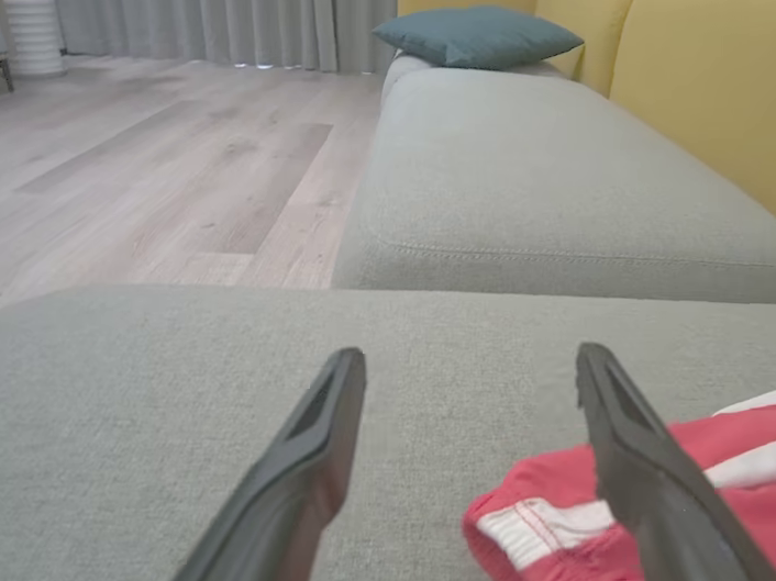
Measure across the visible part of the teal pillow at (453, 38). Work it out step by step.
True span ≈ 64.7 cm
Opposite edges: (375, 38), (580, 38)
Span in pixels = 580 - 375 = 205 px
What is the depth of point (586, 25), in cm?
163.9
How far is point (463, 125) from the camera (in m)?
0.86
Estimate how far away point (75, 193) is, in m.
1.42
